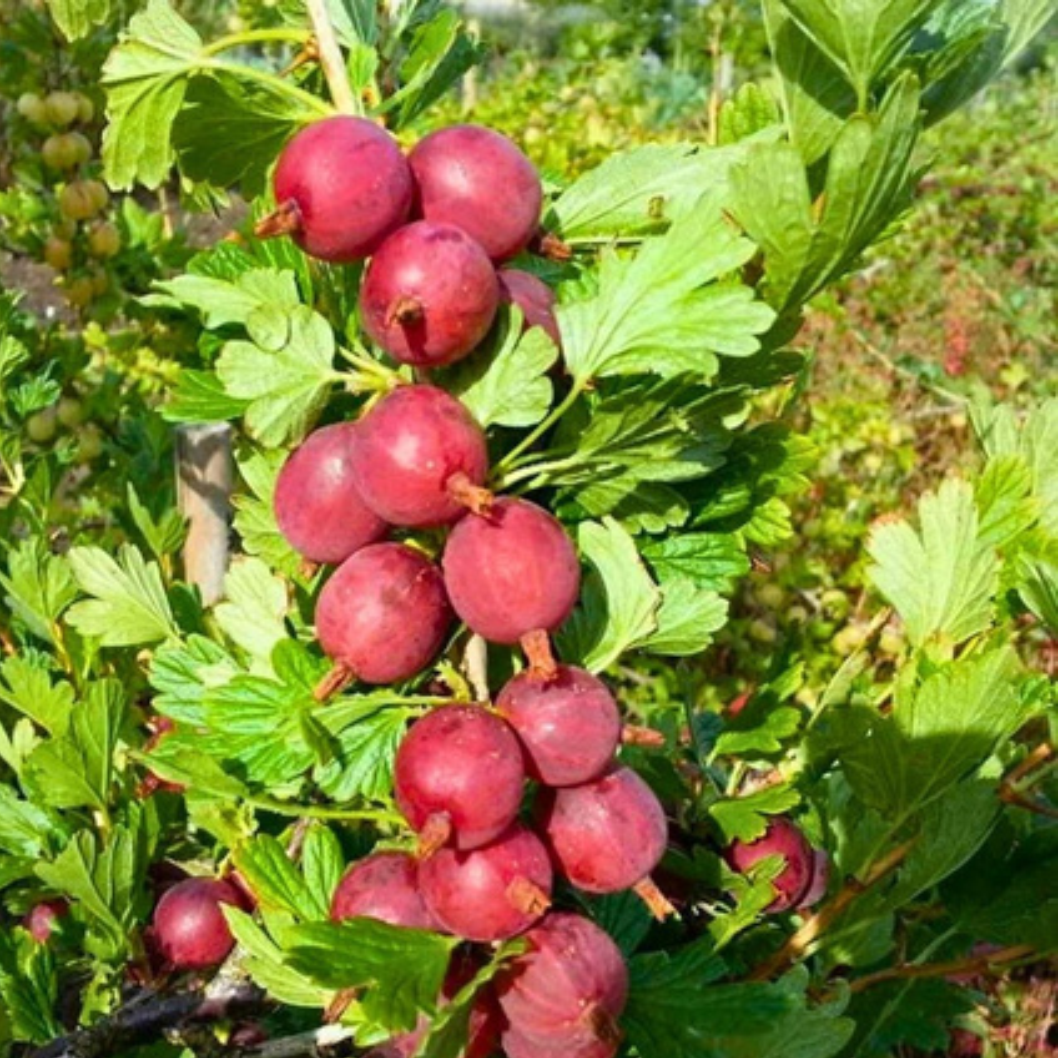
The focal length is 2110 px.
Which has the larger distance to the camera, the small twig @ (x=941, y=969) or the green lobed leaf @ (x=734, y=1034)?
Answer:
the small twig
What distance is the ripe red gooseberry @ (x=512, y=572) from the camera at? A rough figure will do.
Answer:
about 11 inches
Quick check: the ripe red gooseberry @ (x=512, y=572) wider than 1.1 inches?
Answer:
no
